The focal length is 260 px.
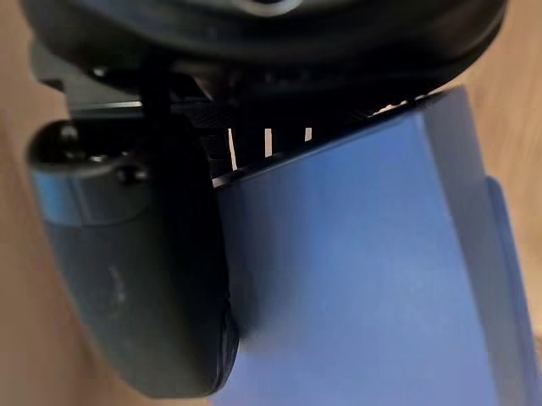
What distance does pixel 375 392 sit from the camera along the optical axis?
0.242 ft

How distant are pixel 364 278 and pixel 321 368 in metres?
0.036

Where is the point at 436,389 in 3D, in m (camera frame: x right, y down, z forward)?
(0.044, 0.050, 0.068)

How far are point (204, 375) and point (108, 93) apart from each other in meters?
0.075

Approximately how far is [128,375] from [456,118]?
10.4 cm

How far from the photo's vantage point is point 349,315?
0.231ft

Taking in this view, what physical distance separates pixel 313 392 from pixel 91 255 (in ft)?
0.257

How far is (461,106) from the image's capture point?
62 mm

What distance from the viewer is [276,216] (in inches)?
2.76

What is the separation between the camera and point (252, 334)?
0.087 m

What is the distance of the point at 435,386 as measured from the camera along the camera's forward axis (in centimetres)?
6.8

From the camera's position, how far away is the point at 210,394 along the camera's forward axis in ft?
0.255

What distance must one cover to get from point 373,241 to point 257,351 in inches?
2.31

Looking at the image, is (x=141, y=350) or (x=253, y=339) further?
(x=253, y=339)

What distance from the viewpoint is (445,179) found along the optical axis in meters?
0.054

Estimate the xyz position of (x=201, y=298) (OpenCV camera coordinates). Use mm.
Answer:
(-19, 23, 64)

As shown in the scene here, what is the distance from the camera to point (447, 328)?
0.206 feet

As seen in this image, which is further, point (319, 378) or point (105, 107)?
point (319, 378)

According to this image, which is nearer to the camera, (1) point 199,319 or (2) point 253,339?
(1) point 199,319

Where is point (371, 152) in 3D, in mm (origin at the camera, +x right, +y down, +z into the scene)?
(21, -11, 55)
